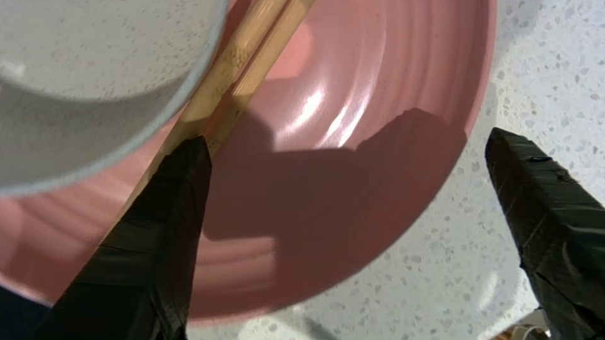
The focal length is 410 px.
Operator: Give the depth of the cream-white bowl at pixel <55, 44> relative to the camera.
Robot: 14.1 cm or so.
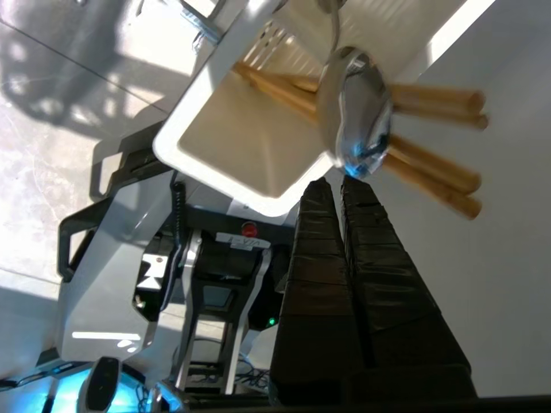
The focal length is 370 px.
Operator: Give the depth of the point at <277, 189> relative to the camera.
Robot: 20.5 cm or so.
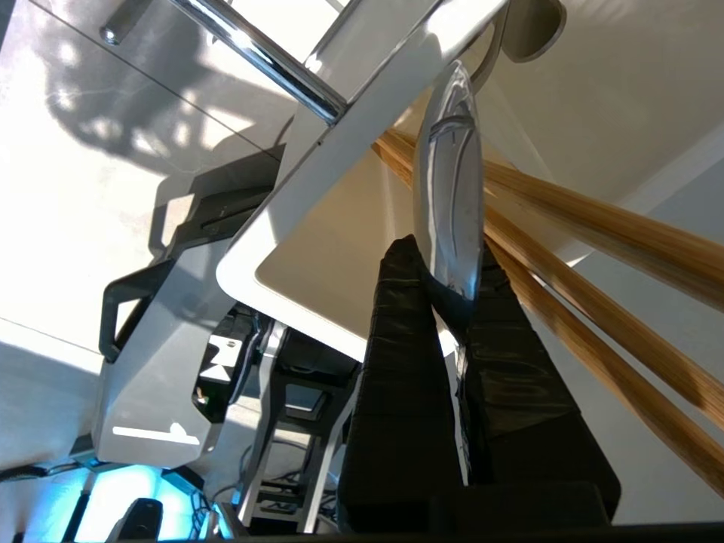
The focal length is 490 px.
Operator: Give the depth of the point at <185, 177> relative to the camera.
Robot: 80.5 cm or so.
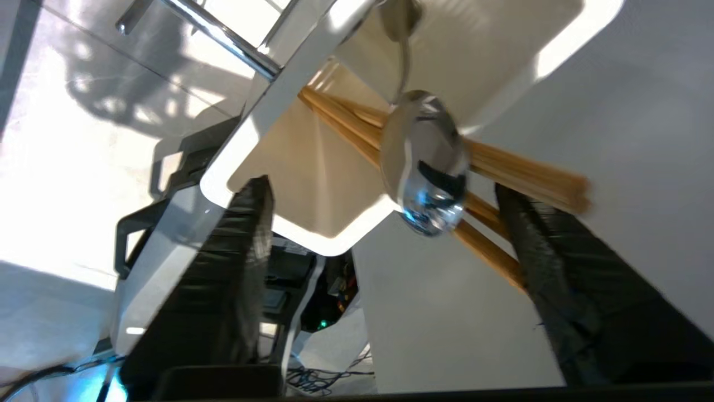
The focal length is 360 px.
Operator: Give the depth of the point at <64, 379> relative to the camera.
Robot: 126.4 cm or so.
